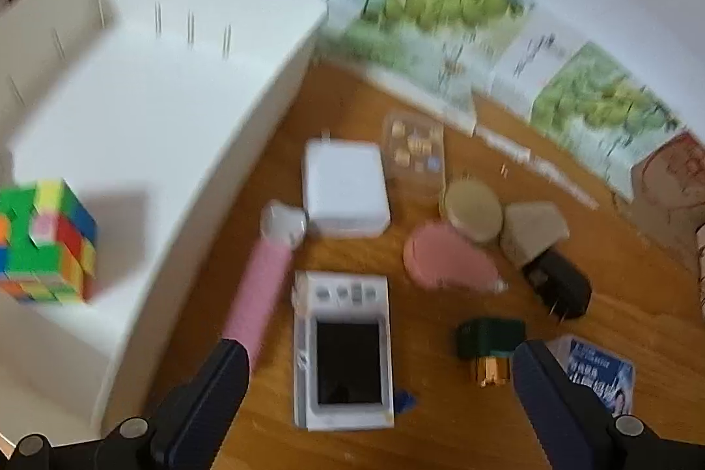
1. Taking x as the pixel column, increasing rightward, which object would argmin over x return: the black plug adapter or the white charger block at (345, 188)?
the white charger block
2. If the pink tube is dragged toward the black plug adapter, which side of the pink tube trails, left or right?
left
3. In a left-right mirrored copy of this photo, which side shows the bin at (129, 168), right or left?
right
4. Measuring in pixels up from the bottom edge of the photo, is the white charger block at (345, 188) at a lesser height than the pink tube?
no
